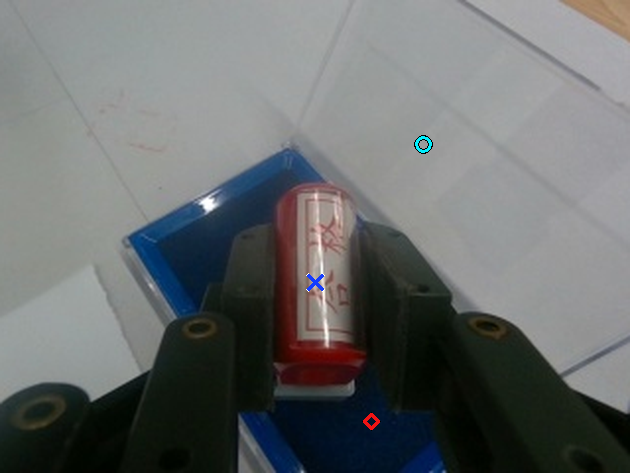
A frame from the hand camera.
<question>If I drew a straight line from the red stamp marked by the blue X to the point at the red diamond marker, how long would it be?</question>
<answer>76 mm.</answer>
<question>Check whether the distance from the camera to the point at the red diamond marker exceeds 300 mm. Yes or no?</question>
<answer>No.</answer>
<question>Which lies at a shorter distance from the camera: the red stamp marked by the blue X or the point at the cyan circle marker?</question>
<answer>The red stamp marked by the blue X.</answer>
